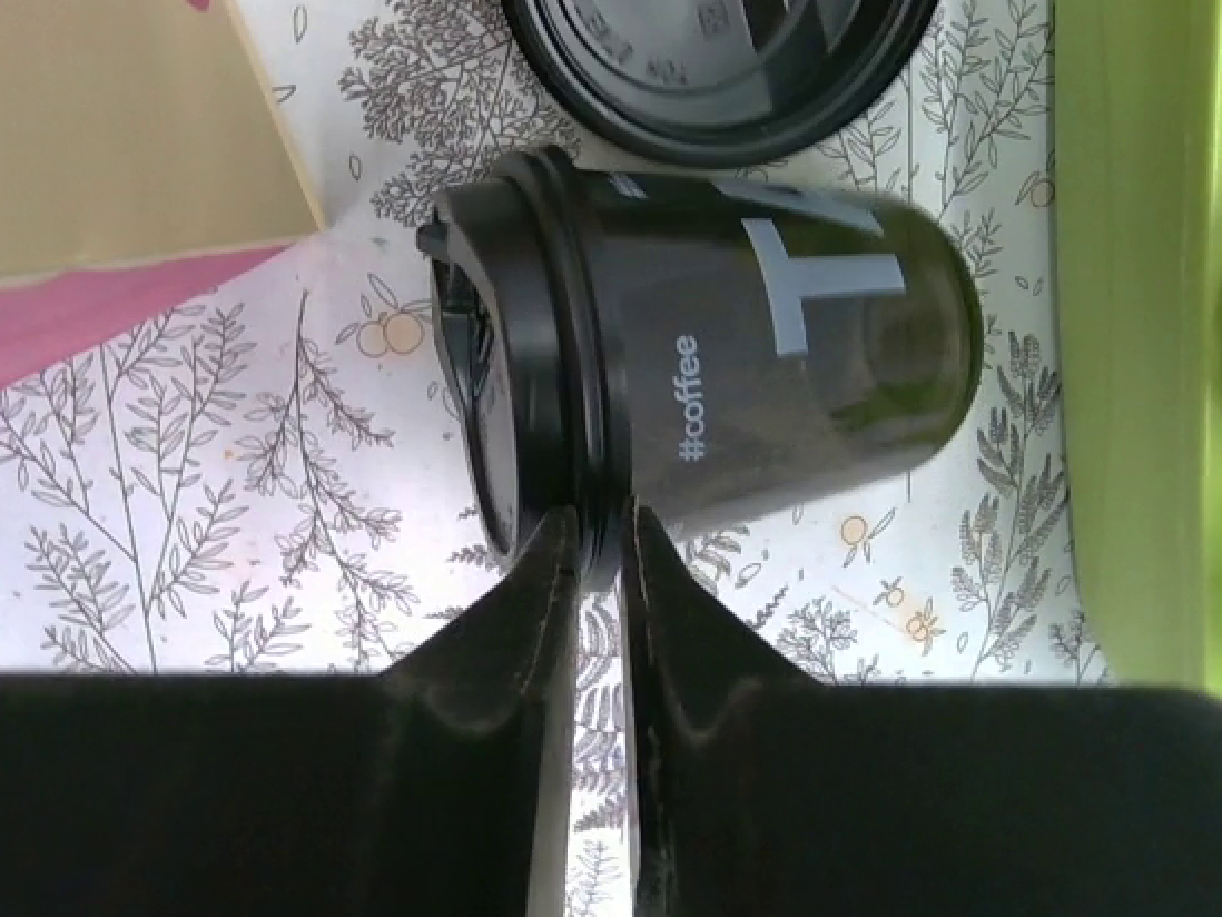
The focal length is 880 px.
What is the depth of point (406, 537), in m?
0.233
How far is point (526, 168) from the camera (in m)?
0.151
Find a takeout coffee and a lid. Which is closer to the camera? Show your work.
Takeout coffee: pixel (722, 350), depth ≈ 15.2 cm
Lid: pixel (715, 16), depth ≈ 18.6 cm
Compare the depths: 15.2 < 18.6
Answer: takeout coffee
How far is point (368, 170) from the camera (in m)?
0.207
